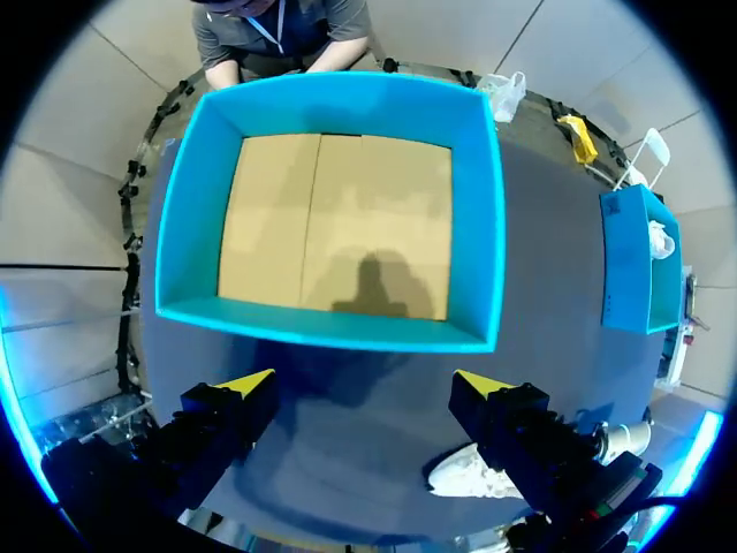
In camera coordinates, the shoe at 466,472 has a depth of 0.289 m.
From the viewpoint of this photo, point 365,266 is 0.340 m away.
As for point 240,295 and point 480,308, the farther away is point 240,295.
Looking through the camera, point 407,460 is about 0.349 m away.
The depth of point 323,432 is 0.349 m.
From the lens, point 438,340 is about 0.219 m away.
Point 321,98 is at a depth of 0.246 m.
